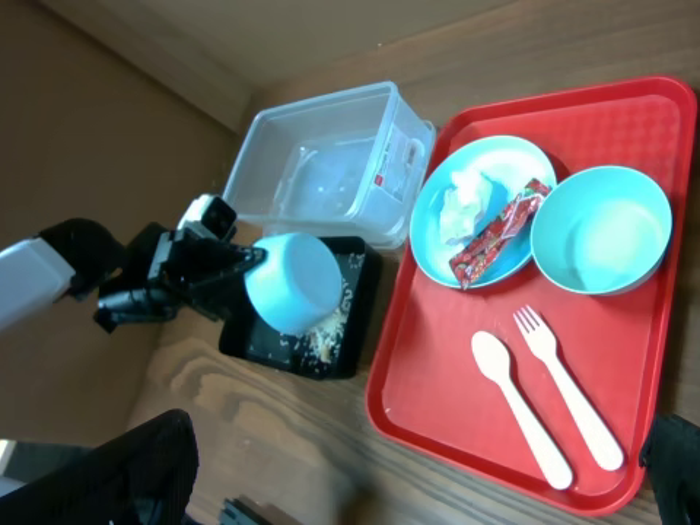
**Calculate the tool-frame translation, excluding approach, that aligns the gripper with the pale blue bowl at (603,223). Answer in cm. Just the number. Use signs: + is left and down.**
-17.2, 8.4

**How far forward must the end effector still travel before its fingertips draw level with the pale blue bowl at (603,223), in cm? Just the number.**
35.7

